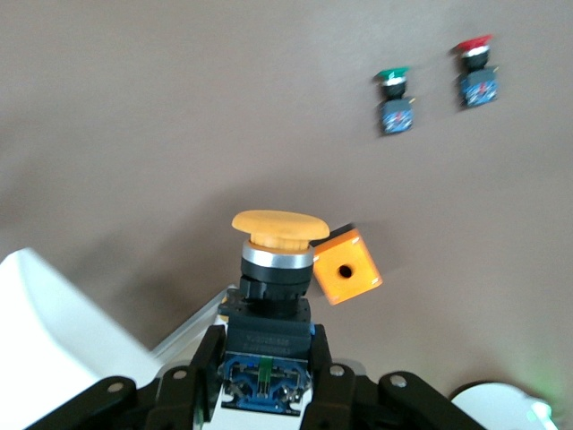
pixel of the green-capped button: (393, 89)
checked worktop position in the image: Can't see any checked worktop
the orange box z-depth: 47.4 cm
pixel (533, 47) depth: 43.5 cm
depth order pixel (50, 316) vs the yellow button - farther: Pixel (50, 316)
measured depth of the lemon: Not in view
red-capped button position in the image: (474, 66)
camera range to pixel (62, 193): 51.9 cm
